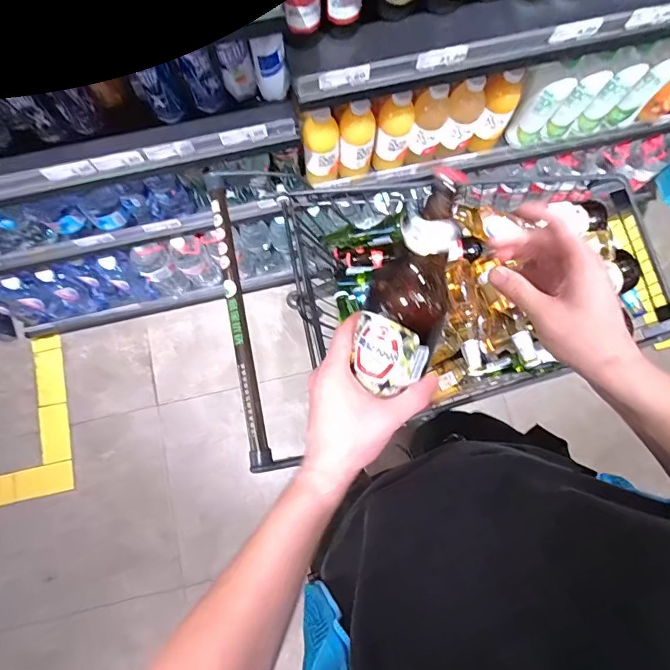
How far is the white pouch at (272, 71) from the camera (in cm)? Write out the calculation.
Edges: (265, 36), (278, 101)
Real span ≈ 12.3 cm
Apparent span = √((278 - 265)² + (101 - 36)²) = 66 px
Focal length ≈ 440 px
Depth = focal length × real span / apparent span = 440 × 12.3 / 66 = 82.0 cm
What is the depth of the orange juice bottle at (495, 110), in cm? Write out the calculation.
Edges: (509, 70), (486, 150)
Real span ≈ 19.2 cm
Apparent span = √((509 - 486)² + (150 - 70)²) = 83 px
Depth = focal length × real span / apparent span = 440 × 19.2 / 83 = 101.8 cm
